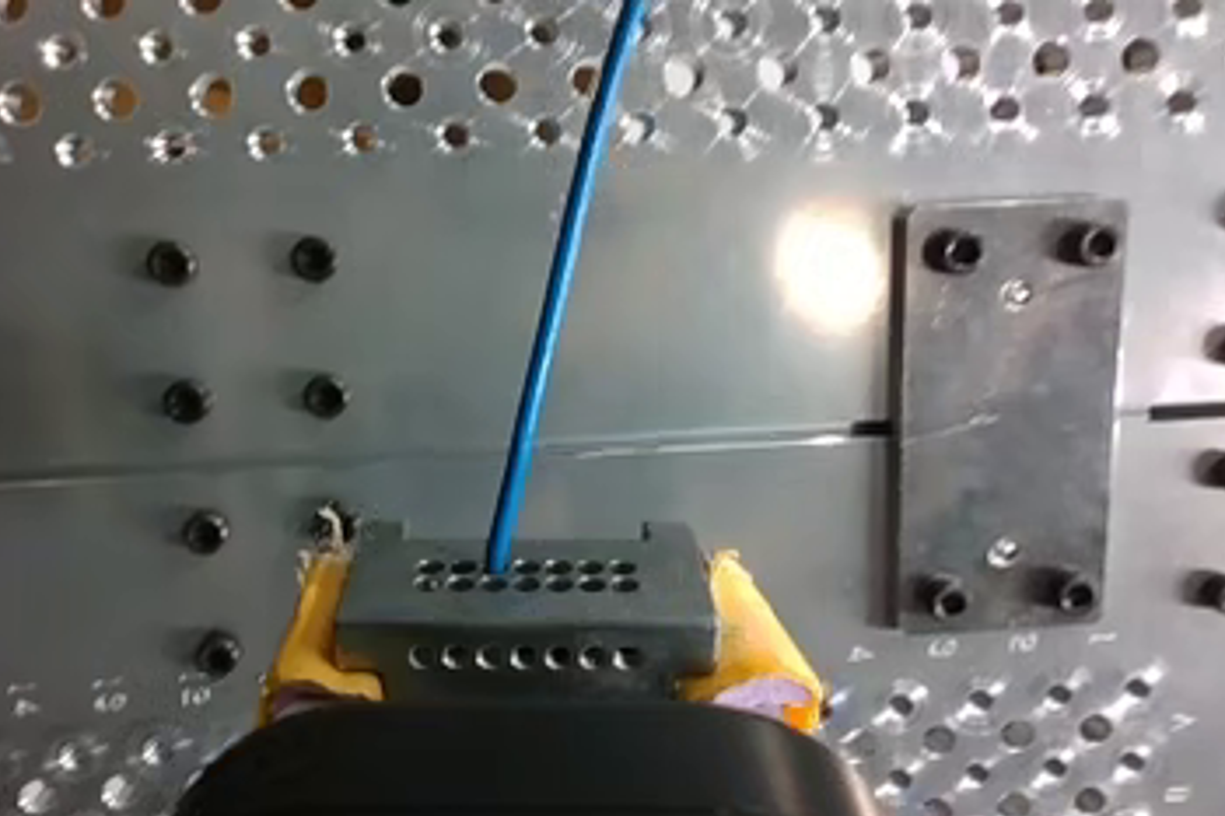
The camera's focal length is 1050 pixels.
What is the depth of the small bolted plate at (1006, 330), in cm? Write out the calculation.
Physical span ≈ 9.8 cm
Opposite edges: (1009, 201), (1009, 625)
Span in pixels = 625 − 201 = 424 px
Distance from the camera = focal length × physical span / span in pixels = 1050 × 9.8 / 424 = 24.3 cm
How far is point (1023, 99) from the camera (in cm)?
23.0
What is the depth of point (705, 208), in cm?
23.2
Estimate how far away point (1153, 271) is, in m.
0.24
